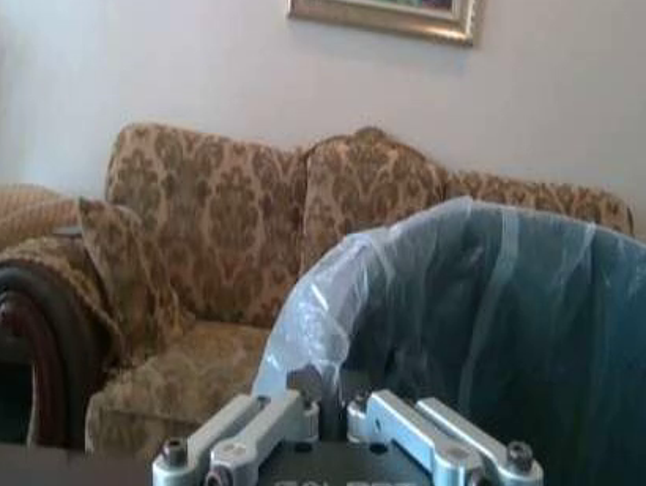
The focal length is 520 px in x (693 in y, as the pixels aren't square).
Input: How far is the spot at pixel (129, 24) from where the picture was taken? Tell me briefly.
Output: 206 cm.
Input: is the spot at pixel (172, 32) behind the spot at pixel (74, 242) depth-wise
Output: yes
Input: Tell me which of the spot at pixel (142, 414) and the spot at pixel (429, 95) is more distant from the lens. Tell me briefly.
Output: I'd go with the spot at pixel (429, 95).
Input: what is distance of the spot at pixel (312, 59) to the camera
Tell me briefly.
Output: The depth is 214 cm.
Input: For this image, determine the depth of the spot at pixel (454, 332). Tell me briefly.
Output: 27 cm, roughly.
Input: Using depth, how far is the spot at pixel (429, 95) from the spot at pixel (74, 242)? Tell me briefly.
Output: Straight line: 147 cm.
